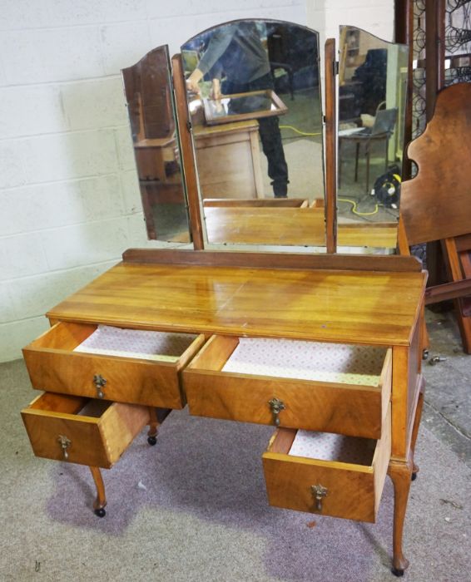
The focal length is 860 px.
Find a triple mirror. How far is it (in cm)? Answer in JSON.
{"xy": [270, 137], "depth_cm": 271.1}
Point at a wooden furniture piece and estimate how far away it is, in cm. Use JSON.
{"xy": [218, 339], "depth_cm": 242.9}
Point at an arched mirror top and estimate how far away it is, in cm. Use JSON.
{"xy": [258, 132], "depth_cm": 272.2}
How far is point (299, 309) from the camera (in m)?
2.463
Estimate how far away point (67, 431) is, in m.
2.485
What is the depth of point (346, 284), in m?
2.588
